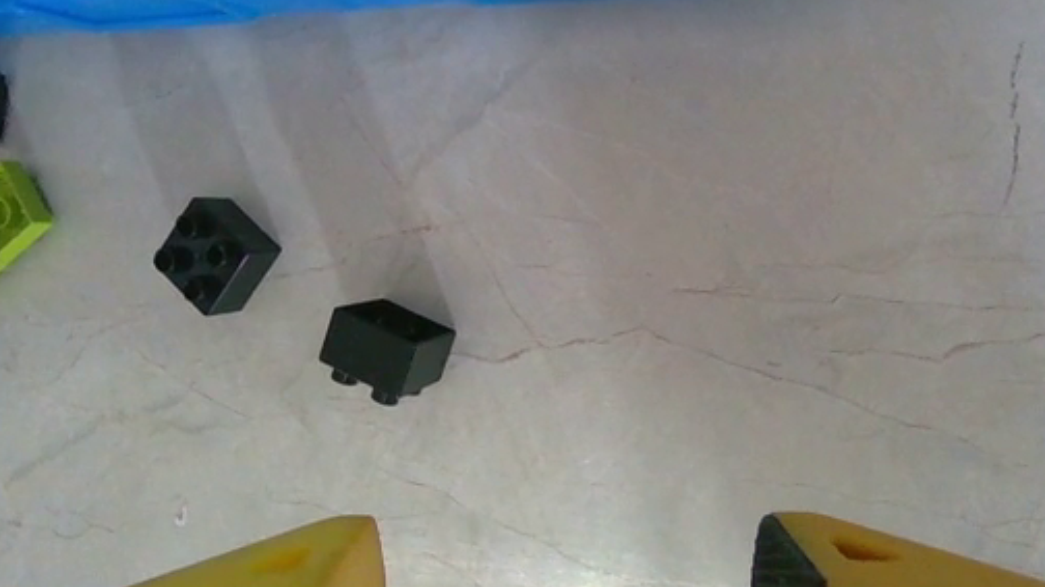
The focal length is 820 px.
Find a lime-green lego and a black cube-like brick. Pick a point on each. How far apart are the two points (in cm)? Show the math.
Lime-green lego: at (1, 216), depth ~ 33.7 cm
Black cube-like brick: at (218, 254), depth ~ 29.0 cm
Offset across the image ~ 11.2 cm
Depth offset = 33.7 - 29.0 = 4.7 cm
Distance = sqrt(offset across the image**2 + depth offset**2) = sqrt(11.2**2 + 4.7**2) = 12.1 cm
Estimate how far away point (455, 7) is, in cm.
28.1
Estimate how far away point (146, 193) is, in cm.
32.4
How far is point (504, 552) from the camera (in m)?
0.28
